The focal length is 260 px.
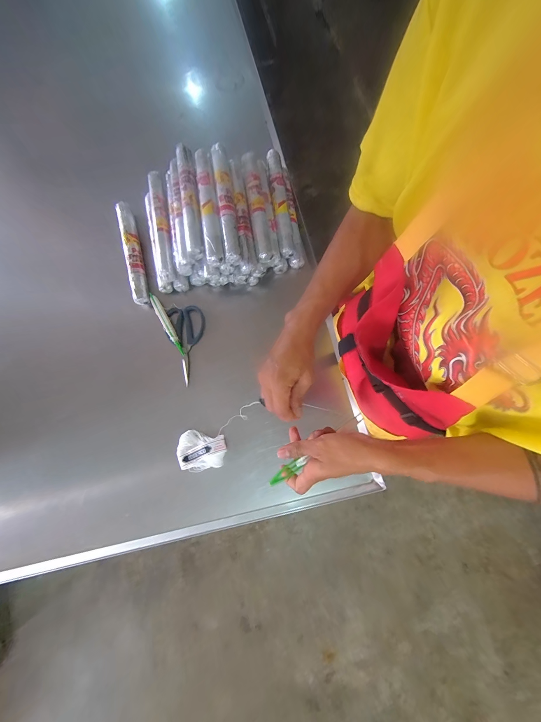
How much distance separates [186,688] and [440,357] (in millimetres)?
1719

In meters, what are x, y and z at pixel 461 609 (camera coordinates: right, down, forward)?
(0.850, 1.106, 1.143)

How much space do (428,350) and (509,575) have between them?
151.5 cm

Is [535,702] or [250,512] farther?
[535,702]

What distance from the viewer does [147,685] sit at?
109.2 cm

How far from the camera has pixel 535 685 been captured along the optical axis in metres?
1.121

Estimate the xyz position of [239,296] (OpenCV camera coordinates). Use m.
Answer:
(-0.081, -0.166, 0.660)

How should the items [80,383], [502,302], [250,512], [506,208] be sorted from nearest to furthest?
[506,208], [502,302], [250,512], [80,383]

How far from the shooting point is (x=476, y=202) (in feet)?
0.636

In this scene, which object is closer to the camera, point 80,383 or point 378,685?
point 80,383

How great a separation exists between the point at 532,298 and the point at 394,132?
213 millimetres

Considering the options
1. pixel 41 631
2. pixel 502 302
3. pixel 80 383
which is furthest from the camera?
pixel 41 631

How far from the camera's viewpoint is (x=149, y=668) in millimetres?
1111

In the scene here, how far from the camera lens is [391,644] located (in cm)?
116.0

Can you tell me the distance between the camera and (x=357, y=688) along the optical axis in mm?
1115

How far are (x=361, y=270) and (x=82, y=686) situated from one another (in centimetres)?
189.0

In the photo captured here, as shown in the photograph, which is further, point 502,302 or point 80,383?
point 80,383

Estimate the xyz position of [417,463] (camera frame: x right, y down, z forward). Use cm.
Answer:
(17.9, 12.6, 31.3)

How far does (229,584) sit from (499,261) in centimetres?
154.4

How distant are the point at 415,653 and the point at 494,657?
1.119 feet

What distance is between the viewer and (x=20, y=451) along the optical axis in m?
0.589

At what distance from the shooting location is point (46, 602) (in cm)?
111.1

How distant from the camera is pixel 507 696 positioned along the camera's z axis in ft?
3.817
